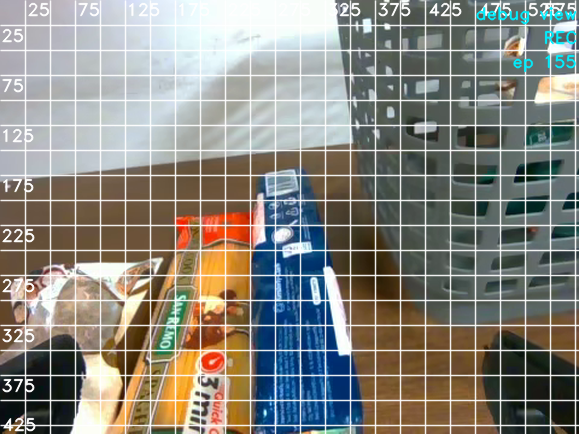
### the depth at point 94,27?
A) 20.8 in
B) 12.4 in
A

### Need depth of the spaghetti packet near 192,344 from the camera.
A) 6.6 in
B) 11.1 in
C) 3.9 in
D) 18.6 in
B

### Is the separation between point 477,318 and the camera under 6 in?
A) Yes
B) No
B

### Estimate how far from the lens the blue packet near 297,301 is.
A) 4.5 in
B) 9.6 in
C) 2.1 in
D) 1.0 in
B

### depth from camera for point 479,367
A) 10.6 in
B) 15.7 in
A

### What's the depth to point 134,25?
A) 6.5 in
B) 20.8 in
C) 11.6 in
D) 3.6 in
B

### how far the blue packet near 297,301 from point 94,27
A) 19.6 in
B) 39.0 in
A

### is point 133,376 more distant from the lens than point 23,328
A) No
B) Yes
A

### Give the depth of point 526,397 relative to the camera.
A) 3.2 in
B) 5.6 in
A

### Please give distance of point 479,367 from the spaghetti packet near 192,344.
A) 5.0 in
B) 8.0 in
B

